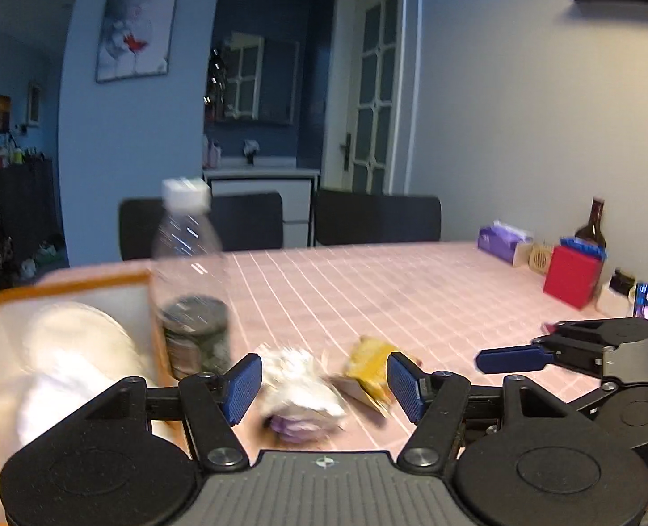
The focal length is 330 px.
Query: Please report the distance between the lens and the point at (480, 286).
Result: The point at (480, 286) is at a depth of 67.4 centimeters.
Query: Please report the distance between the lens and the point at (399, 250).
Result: The point at (399, 250) is at a depth of 85.6 centimeters.
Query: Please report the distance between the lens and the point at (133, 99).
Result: The point at (133, 99) is at a depth of 148.1 centimeters.
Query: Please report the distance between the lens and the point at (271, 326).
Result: The point at (271, 326) is at a depth of 47.2 centimeters.
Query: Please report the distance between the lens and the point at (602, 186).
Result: The point at (602, 186) is at a depth of 62.4 centimeters.
